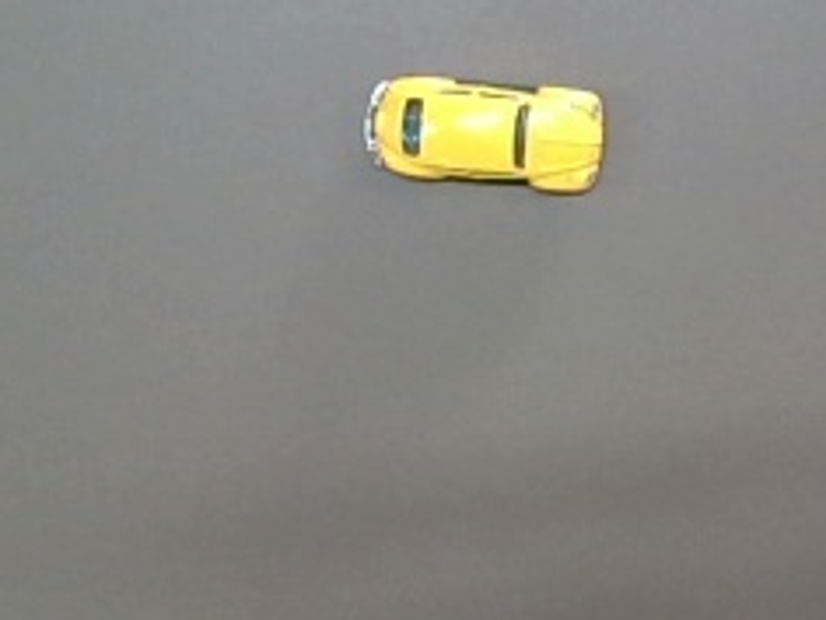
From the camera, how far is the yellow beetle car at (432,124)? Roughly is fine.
62 cm
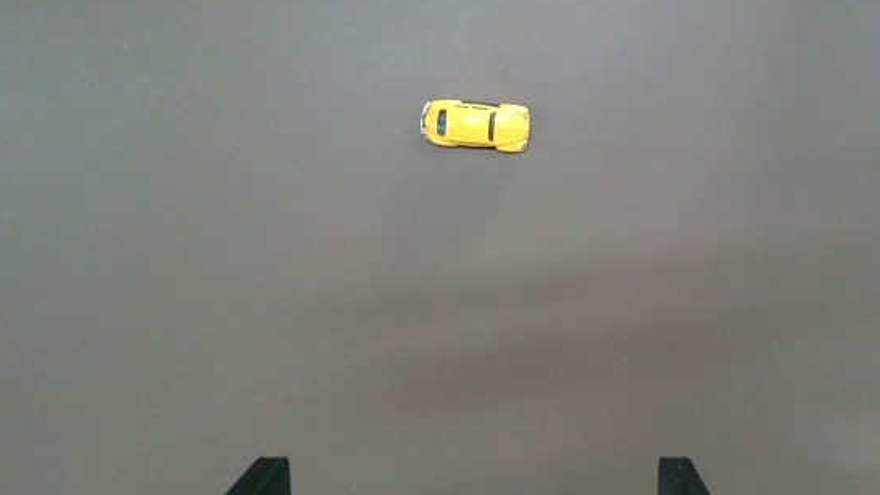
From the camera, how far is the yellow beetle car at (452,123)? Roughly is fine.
62 cm
